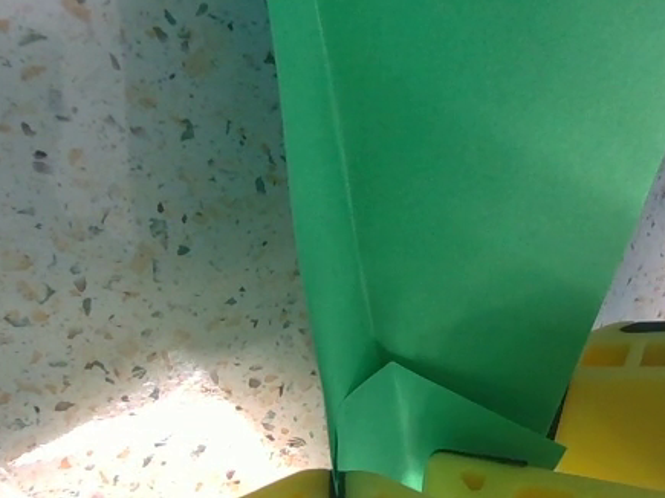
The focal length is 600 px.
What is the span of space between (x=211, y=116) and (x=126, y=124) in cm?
1.5

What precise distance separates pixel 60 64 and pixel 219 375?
0.062m

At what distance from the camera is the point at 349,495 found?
0.254ft

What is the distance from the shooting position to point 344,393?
0.378ft

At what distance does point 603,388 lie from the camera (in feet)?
0.420

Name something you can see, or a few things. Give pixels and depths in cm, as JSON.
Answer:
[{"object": "paper", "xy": [499, 148], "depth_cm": 10.1}]

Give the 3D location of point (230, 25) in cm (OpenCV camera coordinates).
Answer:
(-1.8, -3.9, 10.5)

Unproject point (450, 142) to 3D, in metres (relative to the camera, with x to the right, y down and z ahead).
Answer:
(0.020, -0.018, 0.103)

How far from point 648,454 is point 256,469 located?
8.7 centimetres

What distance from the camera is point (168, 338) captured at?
0.111m

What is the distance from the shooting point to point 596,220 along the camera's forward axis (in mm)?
102

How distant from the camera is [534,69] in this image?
0.307 ft

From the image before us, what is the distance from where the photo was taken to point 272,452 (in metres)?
0.129

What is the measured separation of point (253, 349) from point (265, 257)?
1.9cm

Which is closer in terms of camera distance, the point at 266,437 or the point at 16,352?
the point at 16,352

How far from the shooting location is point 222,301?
11.5 cm

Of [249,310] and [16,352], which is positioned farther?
[249,310]
